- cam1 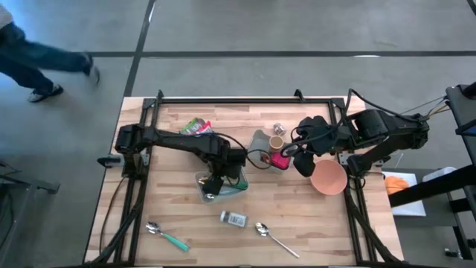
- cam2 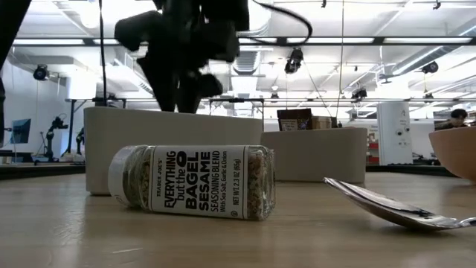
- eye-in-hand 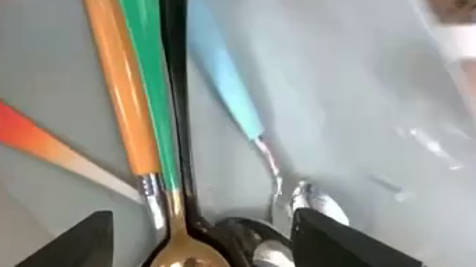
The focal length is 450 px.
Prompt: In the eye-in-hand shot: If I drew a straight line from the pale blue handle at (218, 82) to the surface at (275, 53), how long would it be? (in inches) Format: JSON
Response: {"answer_in": 1.0}

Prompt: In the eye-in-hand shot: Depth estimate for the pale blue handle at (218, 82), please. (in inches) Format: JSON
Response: {"answer_in": 7.2}

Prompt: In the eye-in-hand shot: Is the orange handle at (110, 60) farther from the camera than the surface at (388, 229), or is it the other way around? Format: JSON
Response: {"answer": "surface at (388, 229)"}

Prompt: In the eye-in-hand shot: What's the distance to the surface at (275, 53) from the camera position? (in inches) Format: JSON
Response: {"answer_in": 7.4}

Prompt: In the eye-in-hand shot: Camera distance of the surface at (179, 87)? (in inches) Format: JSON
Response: {"answer_in": 6.7}

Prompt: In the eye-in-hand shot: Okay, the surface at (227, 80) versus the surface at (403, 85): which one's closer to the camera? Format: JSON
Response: {"answer": "surface at (227, 80)"}

